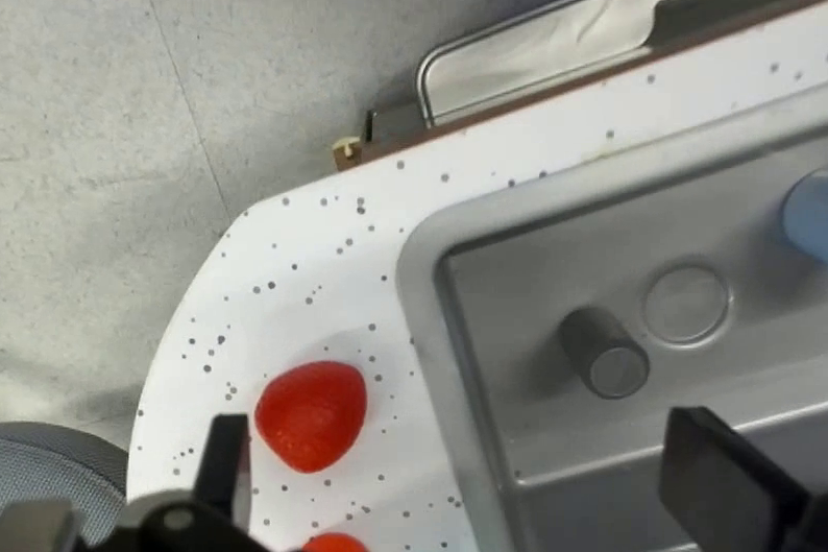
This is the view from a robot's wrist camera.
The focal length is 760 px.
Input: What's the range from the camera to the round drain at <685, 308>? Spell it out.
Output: thirty-eight centimetres
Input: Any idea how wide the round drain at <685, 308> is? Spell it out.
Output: four centimetres
